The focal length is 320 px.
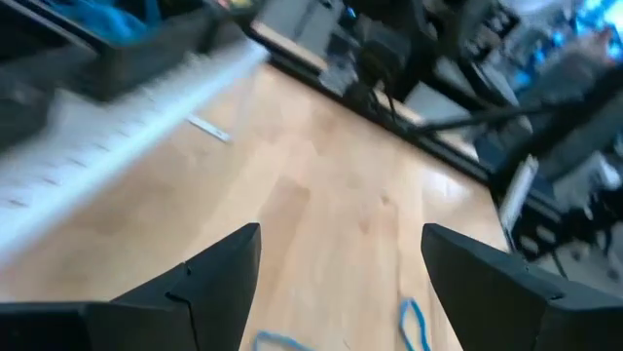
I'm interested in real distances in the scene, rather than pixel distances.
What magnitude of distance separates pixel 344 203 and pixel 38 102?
0.356 metres

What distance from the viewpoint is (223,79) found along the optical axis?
27.2cm

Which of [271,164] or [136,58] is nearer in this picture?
[136,58]

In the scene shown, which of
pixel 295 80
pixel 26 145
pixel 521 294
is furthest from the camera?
pixel 295 80

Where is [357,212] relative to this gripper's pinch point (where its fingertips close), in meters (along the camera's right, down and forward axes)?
(0.052, 0.028, 0.336)

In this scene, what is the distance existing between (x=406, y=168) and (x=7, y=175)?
21.61 inches

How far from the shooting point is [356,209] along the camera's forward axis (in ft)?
1.475

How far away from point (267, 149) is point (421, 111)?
27.41 inches

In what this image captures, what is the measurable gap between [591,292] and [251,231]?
0.272 feet

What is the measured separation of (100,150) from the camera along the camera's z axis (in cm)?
16.9

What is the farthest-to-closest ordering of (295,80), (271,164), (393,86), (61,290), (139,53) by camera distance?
1. (393,86)
2. (295,80)
3. (271,164)
4. (61,290)
5. (139,53)

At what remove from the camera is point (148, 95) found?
0.694ft

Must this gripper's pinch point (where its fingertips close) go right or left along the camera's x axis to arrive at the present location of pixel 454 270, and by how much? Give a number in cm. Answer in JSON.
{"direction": "right", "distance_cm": 2.9}

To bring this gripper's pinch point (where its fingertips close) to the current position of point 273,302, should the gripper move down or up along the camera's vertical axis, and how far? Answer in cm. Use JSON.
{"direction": "down", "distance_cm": 10.0}

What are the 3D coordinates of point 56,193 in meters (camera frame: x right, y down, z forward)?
(-0.119, 0.007, 0.145)

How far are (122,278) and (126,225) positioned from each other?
0.052 metres

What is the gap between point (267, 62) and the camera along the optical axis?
0.633m

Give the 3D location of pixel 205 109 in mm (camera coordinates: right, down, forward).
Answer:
(-156, -99, 454)

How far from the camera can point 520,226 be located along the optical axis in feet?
2.350

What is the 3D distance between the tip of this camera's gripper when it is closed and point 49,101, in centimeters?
14.6

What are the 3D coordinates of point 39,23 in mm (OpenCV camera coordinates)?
(-119, -67, 136)

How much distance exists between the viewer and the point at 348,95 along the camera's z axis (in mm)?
647

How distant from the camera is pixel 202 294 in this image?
63mm

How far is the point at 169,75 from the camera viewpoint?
0.234 m

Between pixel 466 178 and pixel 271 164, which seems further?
pixel 466 178

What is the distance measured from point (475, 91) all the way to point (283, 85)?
0.682 m

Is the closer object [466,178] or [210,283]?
[210,283]
